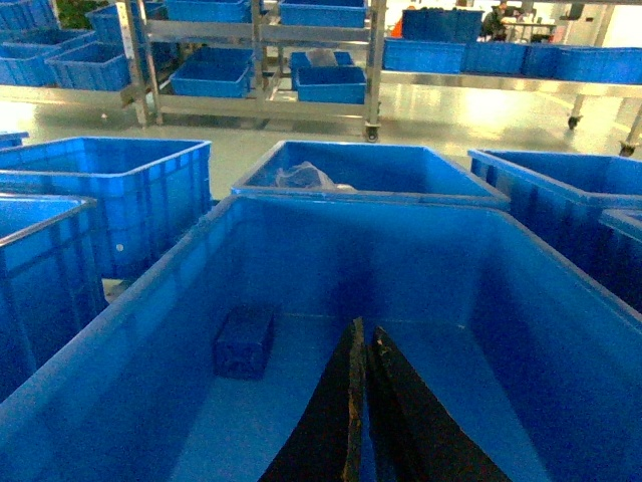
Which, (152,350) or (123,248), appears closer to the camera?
(152,350)

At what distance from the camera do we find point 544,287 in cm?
34.3

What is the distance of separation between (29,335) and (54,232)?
0.095 m

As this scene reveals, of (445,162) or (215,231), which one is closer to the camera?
(215,231)

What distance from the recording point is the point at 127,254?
600 mm

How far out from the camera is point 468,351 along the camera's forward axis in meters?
0.462

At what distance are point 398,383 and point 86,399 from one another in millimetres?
178

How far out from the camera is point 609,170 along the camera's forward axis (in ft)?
3.015

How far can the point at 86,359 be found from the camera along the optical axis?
19.2 centimetres

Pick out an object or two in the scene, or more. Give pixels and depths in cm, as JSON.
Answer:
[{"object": "blue bin", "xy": [150, 301], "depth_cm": 25.7}]

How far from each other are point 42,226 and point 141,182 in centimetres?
26.2

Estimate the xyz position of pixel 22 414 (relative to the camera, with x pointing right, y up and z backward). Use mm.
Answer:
(-119, -64, -156)

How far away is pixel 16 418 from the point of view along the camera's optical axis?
154mm

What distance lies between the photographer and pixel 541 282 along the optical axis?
0.348m

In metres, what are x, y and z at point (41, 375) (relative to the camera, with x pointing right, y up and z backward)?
(-0.124, -0.054, -0.174)

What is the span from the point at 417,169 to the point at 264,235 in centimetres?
53.3

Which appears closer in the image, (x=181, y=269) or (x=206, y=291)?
(x=181, y=269)

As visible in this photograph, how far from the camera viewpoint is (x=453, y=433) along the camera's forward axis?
66 mm
